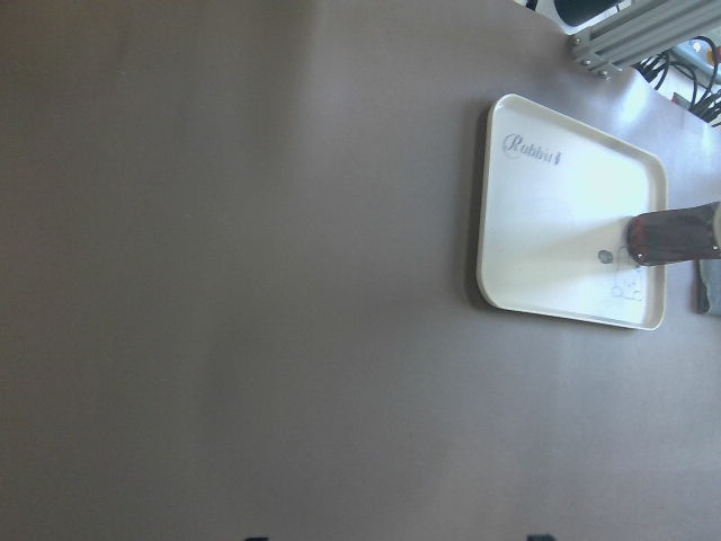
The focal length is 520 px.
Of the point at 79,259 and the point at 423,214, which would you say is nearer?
the point at 79,259

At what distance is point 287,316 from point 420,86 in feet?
0.81

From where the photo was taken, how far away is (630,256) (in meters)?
0.60

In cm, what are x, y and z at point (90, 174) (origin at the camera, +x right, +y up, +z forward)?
(-17.8, 6.6, 34.5)

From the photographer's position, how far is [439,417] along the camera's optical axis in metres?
0.46

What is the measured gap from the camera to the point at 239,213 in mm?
390

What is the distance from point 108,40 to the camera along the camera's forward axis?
35.9cm

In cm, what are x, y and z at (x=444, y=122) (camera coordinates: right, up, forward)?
(7.8, 14.2, 49.2)

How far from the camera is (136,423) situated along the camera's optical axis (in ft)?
1.13

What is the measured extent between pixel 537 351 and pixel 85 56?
1.497ft

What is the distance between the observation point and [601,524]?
0.54 metres

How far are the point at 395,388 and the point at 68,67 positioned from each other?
0.34m

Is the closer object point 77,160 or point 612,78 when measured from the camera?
point 77,160

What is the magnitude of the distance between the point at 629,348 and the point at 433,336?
0.27 m

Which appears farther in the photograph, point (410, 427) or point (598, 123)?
point (598, 123)

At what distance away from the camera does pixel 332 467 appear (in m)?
0.41

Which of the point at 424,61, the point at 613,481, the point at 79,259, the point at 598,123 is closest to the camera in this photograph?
the point at 79,259

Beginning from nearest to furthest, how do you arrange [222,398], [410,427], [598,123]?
[222,398]
[410,427]
[598,123]

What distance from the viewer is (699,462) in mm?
627

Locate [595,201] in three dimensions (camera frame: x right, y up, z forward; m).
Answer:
(0.260, 0.080, 0.582)

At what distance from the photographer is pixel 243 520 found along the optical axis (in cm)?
37.1

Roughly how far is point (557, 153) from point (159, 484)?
48.3 centimetres

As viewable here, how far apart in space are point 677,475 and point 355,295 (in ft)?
1.53
